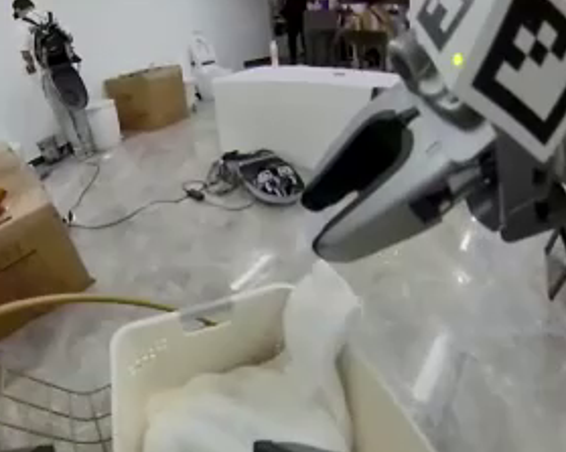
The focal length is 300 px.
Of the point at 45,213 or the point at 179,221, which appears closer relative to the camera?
the point at 45,213

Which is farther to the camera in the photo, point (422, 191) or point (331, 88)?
point (331, 88)

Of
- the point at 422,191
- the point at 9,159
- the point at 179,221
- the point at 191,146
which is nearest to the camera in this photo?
the point at 422,191

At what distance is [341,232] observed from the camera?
19.6 cm

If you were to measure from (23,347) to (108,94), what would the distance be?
10.676 ft

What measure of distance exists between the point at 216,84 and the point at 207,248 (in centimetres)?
137.5

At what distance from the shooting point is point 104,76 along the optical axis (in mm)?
3043

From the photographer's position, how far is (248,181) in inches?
68.59

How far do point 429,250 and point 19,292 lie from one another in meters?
1.80

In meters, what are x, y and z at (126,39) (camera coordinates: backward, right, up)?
(-3.169, -1.607, 2.329)

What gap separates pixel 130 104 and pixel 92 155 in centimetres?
78.9

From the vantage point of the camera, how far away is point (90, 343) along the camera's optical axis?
855mm

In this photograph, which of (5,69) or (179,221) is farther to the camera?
(5,69)

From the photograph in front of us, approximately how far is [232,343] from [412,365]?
33.10 inches

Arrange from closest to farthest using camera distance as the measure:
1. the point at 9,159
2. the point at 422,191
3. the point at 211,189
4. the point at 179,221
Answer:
the point at 422,191
the point at 9,159
the point at 179,221
the point at 211,189

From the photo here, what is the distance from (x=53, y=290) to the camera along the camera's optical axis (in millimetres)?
960

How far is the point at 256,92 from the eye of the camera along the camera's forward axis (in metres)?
2.04

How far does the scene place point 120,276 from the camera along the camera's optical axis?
1171 millimetres

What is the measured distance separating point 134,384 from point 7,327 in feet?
3.45

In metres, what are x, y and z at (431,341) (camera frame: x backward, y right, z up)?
(-1.061, 0.538, -0.369)

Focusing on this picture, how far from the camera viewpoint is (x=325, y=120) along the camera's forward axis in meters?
1.92

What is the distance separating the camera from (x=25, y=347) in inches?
30.86

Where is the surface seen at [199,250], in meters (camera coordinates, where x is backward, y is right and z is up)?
(-1.352, -0.366, -0.103)
